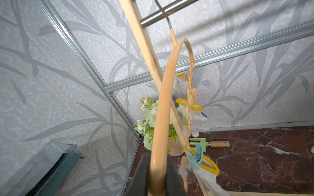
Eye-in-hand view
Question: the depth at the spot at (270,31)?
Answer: ~34.3 centimeters.

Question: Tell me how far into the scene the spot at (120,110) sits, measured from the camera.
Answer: ~67.5 centimeters.

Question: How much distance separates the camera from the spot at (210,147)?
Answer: ~53.5 centimeters.

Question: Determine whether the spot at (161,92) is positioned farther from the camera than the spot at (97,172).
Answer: No.

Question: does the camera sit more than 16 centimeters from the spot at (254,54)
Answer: Yes.

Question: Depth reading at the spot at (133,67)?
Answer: ~51.0 centimeters.

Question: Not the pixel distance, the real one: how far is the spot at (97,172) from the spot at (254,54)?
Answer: ~78.5 centimeters.

